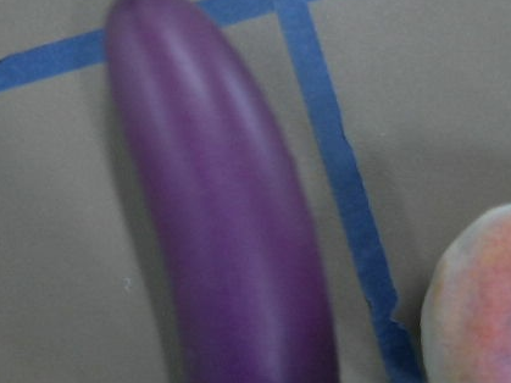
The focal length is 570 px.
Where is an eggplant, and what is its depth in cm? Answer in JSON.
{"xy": [225, 199], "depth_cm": 14.9}
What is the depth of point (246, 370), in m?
0.143
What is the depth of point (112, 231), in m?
0.169
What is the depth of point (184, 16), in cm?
16.3
